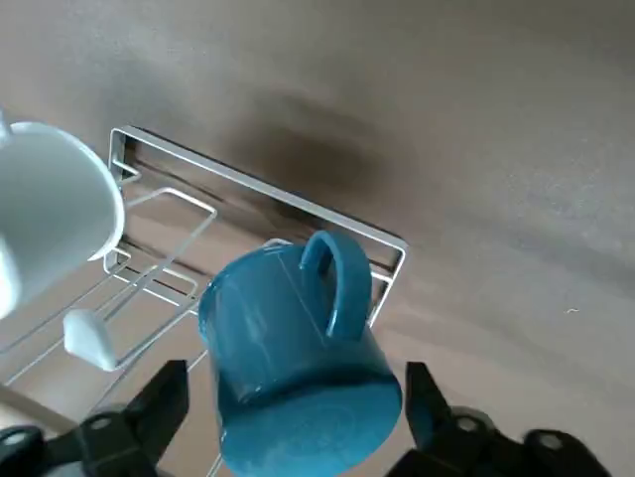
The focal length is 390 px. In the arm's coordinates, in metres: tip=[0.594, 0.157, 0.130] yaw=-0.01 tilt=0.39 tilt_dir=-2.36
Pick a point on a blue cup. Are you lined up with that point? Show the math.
Blue cup: pixel (298, 363)
Going straight down, the gripper lands at: (298, 368)
Offset right in the picture ≈ 0.010 m
Offset up in the picture ≈ 0.026 m
Picture right, in the arm's axes = (cos(yaw), sin(yaw)) = (cos(-0.01), sin(-0.01)) = (1.000, -0.010)
Picture up, in the arm's axes = (-sin(yaw), cos(yaw)) = (0.010, 1.000)
Move = offset right × picture right + offset up × picture up = 0.010 × (1.000, -0.010) + 0.026 × (0.010, 1.000) = (0.010, 0.026) m
Goal = tip + move = (0.594, 0.157) + (0.010, 0.026) = (0.604, 0.183) m
Length of the move = √(0.010² + 0.026²) = 0.028 m
Lined up (within 0.02 m)? 0.028 ≥ 0.02, so no
